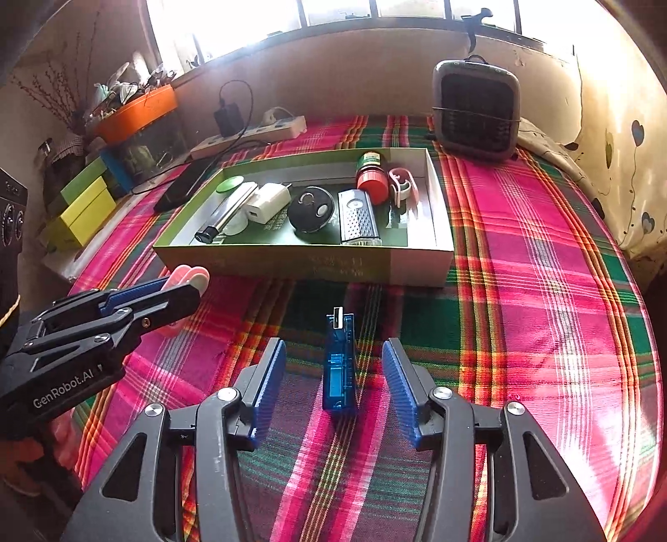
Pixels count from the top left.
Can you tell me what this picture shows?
A gripper's open jaws face a small blue stick-like item on a colourful plaid cloth, with an open box of small objects behind it and a window in the background.
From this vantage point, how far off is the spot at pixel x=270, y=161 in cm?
26.5 cm
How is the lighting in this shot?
Bright, with an overexposed window
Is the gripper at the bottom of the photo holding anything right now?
No, its jaws are open and nothing is held between them.
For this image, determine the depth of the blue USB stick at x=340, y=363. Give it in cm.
12.1 cm
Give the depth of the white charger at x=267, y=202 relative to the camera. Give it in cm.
22.6 cm
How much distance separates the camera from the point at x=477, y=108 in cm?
22.5 cm
